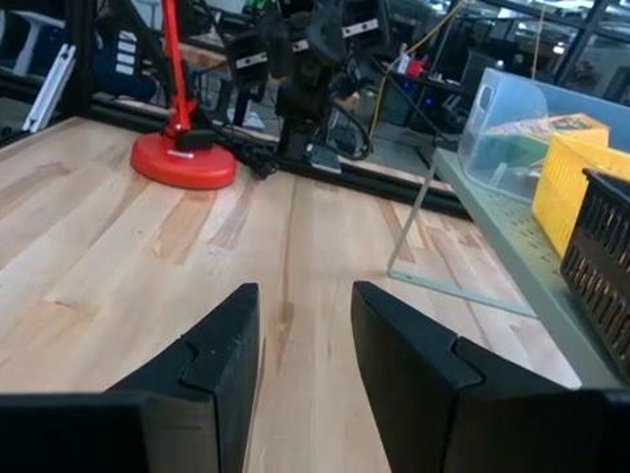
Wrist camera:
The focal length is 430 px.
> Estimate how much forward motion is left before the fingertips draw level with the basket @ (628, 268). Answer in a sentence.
Along where the gripper points, the separation between its tips and the basket @ (628, 268) is 5.5 cm.
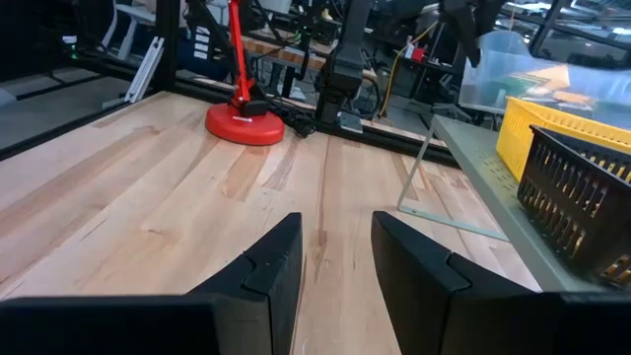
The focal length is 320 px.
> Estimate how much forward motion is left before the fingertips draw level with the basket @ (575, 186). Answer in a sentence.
Along where the gripper points, the separation between its tips and the basket @ (575, 186) is 6.3 cm.
